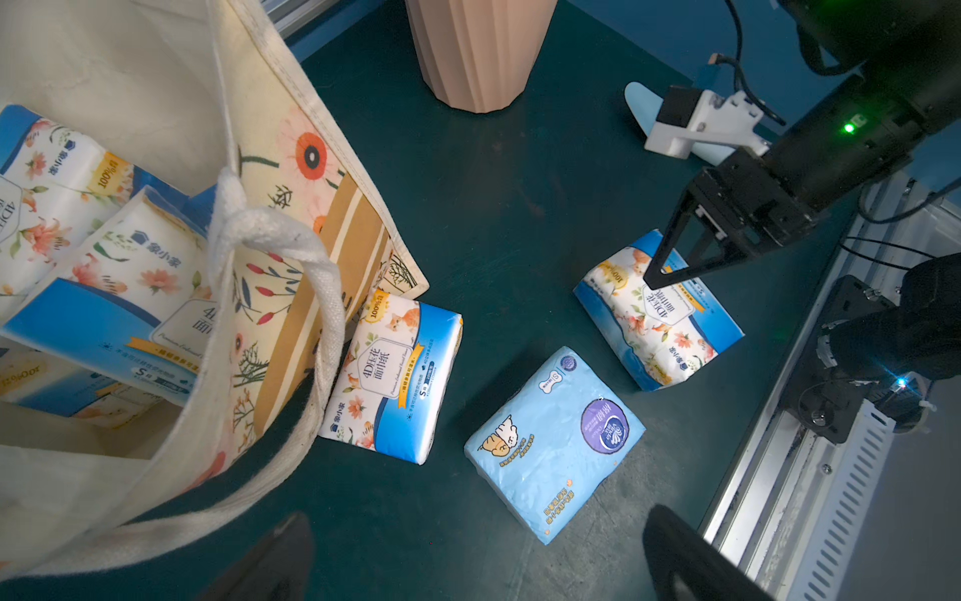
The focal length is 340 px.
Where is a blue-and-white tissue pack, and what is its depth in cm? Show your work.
Position in the image: (555, 441)
Endpoints: (501, 498), (610, 389)
Apparent size = √((610 − 501)² + (498 − 389)²) = 154 px
Actual size ≈ 13.1 cm
Depth = focal length × actual size / apparent size = 340 × 13.1 / 154 = 28.9 cm
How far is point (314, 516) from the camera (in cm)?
31.1
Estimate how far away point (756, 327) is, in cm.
40.5
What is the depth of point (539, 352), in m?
0.375
